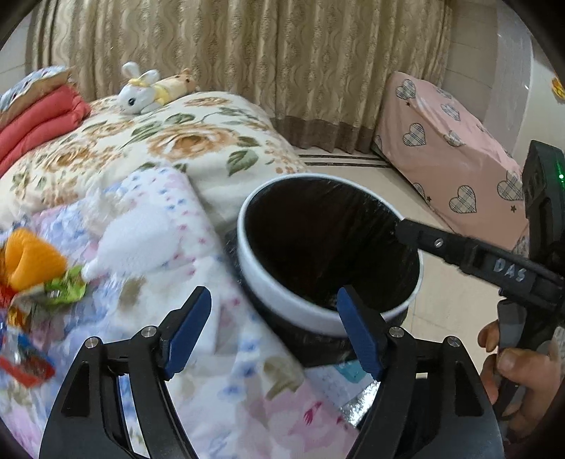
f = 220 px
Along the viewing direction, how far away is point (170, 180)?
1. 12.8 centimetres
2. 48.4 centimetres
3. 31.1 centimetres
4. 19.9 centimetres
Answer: 3
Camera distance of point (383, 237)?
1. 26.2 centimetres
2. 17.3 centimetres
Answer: 1
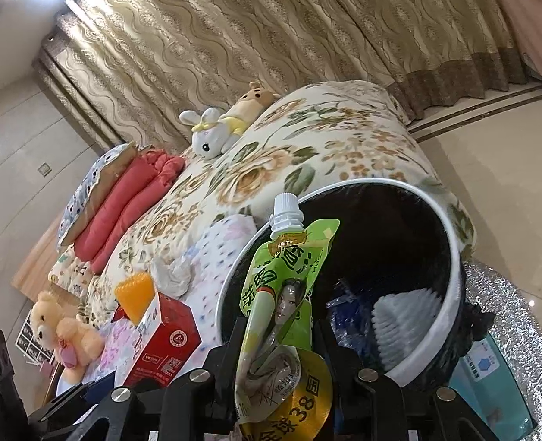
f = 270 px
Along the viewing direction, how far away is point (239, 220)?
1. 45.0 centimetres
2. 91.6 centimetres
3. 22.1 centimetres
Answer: 1
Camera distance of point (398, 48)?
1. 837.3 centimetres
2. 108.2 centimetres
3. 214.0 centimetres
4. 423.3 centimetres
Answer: 2
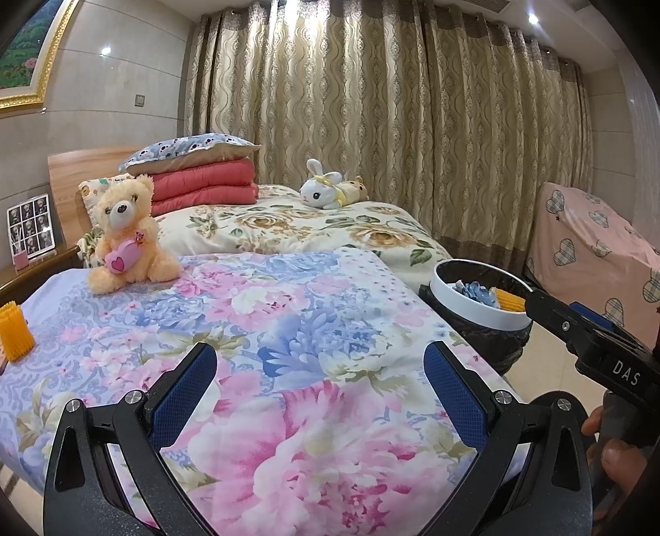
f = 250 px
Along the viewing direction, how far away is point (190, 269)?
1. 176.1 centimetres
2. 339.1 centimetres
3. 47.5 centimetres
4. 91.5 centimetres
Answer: 3
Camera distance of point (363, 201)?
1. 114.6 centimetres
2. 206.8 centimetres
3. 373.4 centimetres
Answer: 1
